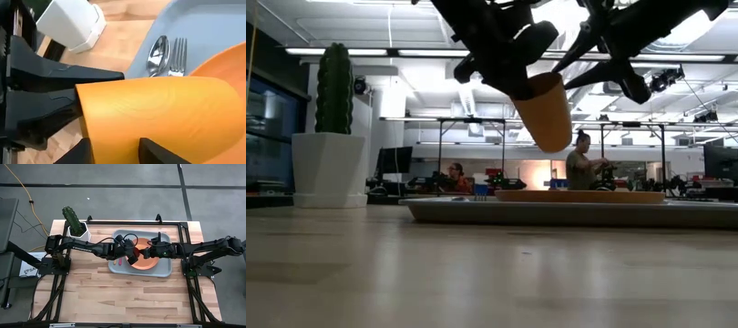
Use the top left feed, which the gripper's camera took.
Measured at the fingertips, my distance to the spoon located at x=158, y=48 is 27.7 centimeters.
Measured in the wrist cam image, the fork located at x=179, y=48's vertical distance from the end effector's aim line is 3.0 centimeters up.
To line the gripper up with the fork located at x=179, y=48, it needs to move 11.7 centimeters right.
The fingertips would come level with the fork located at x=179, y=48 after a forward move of 24.6 centimeters.
